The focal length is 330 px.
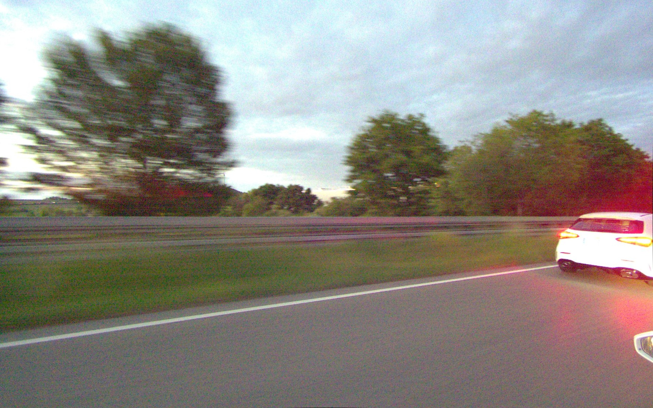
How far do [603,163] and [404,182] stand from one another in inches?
1380

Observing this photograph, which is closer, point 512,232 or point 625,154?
point 512,232

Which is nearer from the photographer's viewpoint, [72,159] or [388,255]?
[388,255]

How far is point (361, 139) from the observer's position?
90.3 ft

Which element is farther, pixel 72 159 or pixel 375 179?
pixel 375 179

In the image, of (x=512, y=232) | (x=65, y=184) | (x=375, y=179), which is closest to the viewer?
(x=512, y=232)

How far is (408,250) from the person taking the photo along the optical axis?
8.90 m

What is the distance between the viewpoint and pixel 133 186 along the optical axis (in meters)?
17.8

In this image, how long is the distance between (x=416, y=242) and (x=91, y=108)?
50.9ft

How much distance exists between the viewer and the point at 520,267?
8272 mm

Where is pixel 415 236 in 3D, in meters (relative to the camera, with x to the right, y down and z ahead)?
(2.77, 0.92, 10.67)

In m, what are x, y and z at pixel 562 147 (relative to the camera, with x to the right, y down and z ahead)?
(23.39, -5.73, 33.59)

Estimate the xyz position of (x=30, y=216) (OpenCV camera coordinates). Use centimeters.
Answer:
(-540, 17, 607)

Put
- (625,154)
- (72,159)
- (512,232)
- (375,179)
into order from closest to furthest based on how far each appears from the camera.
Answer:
(512,232) → (72,159) → (375,179) → (625,154)

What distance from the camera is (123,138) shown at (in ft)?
52.5

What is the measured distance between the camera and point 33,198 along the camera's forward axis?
51.8 feet

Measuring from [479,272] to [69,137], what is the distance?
1843 centimetres

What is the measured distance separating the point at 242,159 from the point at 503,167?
26.7 m

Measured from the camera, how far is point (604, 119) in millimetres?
41960

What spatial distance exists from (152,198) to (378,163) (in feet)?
55.8

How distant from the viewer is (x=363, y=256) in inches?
301

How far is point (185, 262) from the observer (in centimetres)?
644

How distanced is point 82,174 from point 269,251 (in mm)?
14440
